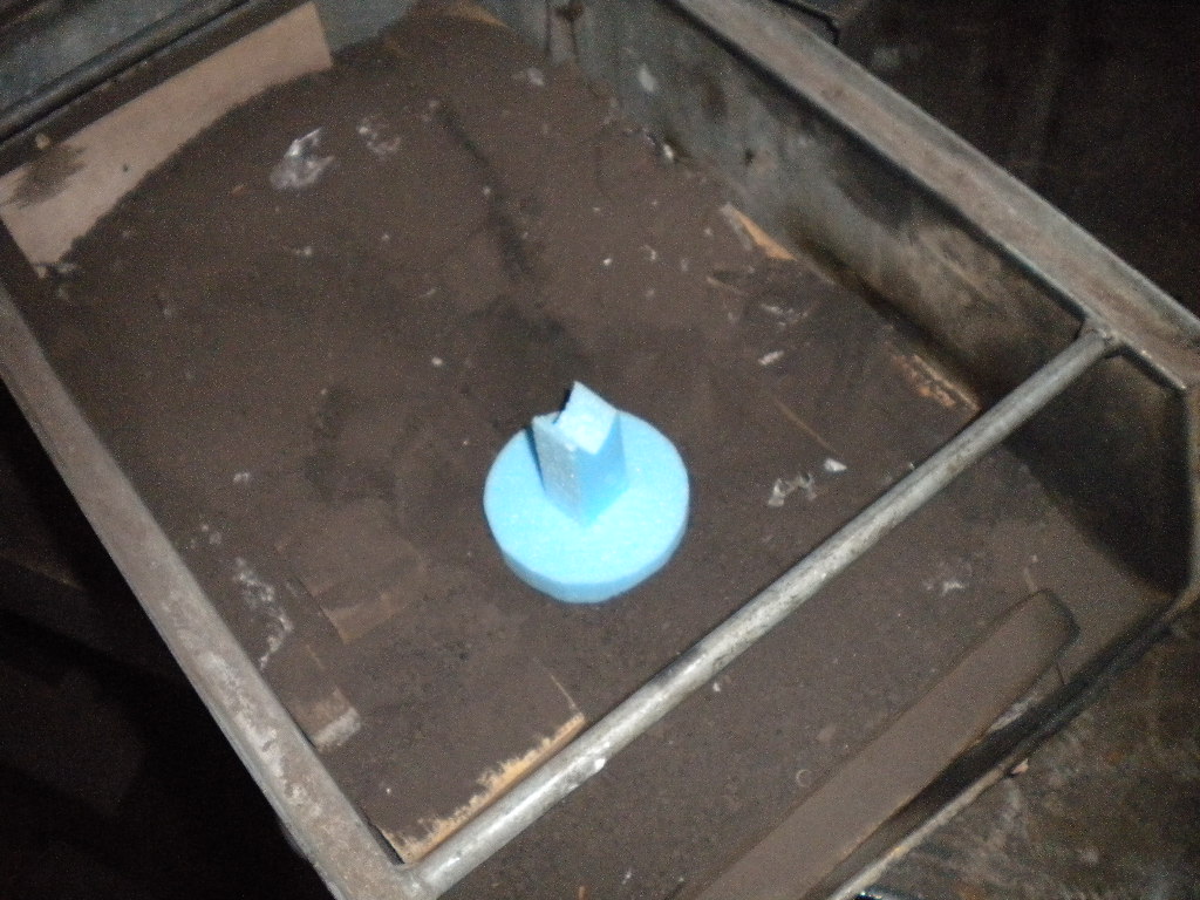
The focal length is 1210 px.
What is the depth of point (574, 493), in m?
0.81
